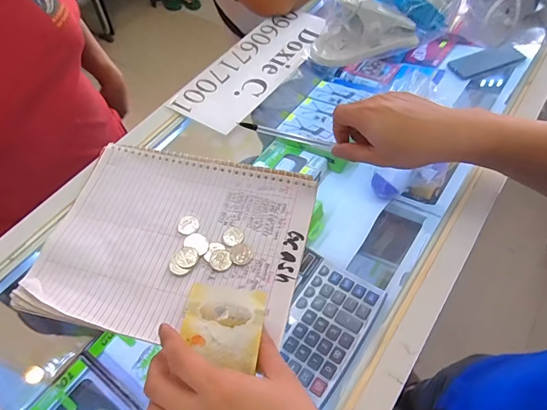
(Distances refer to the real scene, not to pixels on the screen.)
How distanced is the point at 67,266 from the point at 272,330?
0.680ft

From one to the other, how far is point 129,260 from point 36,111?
0.377 meters

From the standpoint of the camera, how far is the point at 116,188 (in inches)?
17.18

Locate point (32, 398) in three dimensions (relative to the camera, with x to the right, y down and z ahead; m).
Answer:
(-0.349, 0.280, 0.575)

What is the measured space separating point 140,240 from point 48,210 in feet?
0.394

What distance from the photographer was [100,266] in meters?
0.386

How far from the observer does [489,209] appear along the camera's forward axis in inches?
17.33

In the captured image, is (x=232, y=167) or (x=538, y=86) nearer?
(x=232, y=167)

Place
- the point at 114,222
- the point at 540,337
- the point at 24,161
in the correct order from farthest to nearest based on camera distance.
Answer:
the point at 540,337, the point at 24,161, the point at 114,222

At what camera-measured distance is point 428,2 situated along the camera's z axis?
52.4 centimetres

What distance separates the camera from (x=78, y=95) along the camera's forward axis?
0.664 meters

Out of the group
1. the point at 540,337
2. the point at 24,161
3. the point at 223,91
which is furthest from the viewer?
the point at 540,337

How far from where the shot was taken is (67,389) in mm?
579

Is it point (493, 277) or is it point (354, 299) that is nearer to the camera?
point (354, 299)

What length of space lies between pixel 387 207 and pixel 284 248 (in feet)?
1.260

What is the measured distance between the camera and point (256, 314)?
1.073ft

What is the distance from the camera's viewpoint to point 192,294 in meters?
0.341

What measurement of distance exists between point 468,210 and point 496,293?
1.328m

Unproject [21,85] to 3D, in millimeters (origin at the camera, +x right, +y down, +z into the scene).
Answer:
(-379, -180, 596)

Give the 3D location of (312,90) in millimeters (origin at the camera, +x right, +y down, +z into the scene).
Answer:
(86, -255, 882)

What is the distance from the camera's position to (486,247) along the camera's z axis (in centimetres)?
154.0

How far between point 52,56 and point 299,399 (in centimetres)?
61.6

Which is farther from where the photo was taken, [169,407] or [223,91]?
[223,91]
